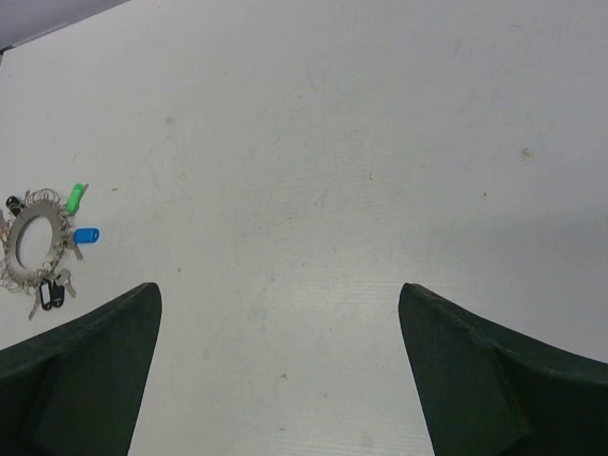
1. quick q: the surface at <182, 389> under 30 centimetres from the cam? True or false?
false
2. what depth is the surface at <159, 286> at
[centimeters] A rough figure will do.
~52 centimetres
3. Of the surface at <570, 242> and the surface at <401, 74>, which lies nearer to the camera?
the surface at <570, 242>
